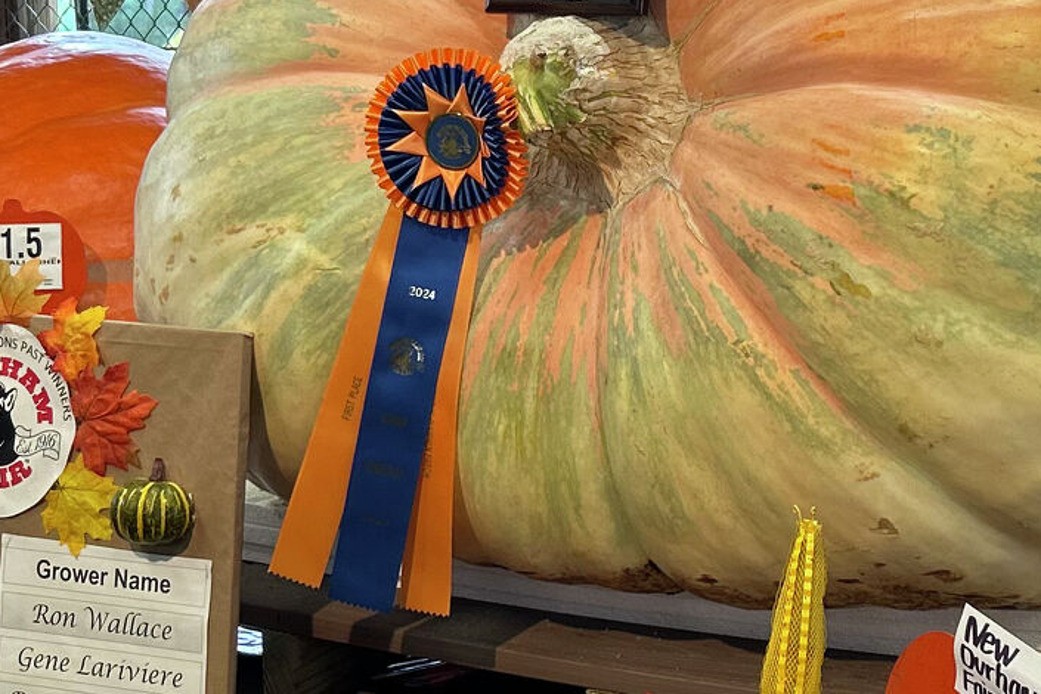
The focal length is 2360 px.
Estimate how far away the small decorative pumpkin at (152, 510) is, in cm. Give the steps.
Edge pixels: (156, 457), (156, 552)
Physical span ≈ 8.3 cm
Span in the image = 552 - 457 = 95 px
Depth = focal length · physical span / span in the image = 2360 · 8.3 / 95 = 206.2 cm
